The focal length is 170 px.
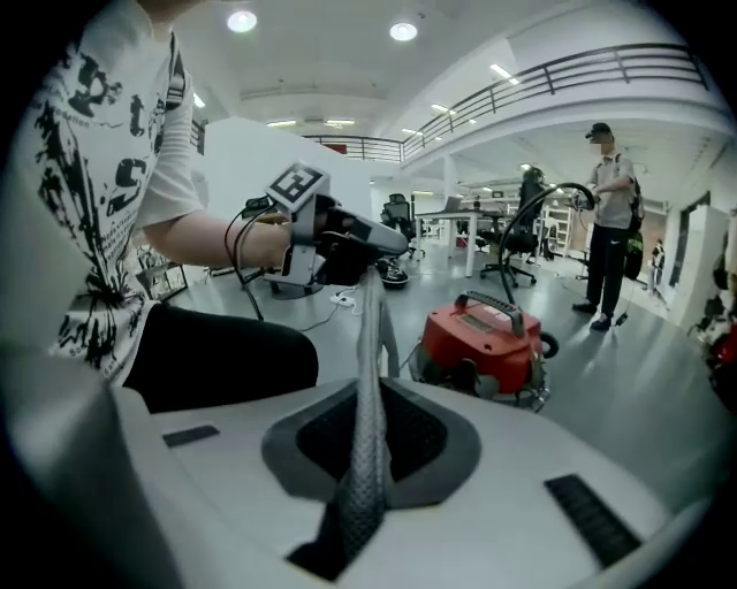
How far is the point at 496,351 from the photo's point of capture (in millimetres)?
226

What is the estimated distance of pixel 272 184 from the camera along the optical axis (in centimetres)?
19.3

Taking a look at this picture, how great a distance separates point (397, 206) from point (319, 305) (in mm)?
2204

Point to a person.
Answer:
(608, 219)

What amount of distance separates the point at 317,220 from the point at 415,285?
5.341ft

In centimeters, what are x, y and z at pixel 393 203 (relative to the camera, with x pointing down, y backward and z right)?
(-149.8, -271.7, 32.8)

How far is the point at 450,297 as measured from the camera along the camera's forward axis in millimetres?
1448

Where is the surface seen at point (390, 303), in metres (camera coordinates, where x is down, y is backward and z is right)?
(0.089, -1.410, 0.141)

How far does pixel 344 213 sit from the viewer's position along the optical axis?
0.683 feet

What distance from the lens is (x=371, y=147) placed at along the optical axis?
16.730 feet

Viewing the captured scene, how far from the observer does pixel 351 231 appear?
211 millimetres

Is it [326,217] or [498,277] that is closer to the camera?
[326,217]

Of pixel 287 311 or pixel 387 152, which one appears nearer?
pixel 287 311

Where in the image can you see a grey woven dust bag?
(370,346)

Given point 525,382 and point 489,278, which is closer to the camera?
point 525,382

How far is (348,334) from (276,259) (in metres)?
0.83

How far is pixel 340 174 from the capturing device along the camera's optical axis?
12.069 feet

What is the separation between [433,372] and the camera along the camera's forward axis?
0.981 ft

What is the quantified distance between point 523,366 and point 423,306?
3.693 ft
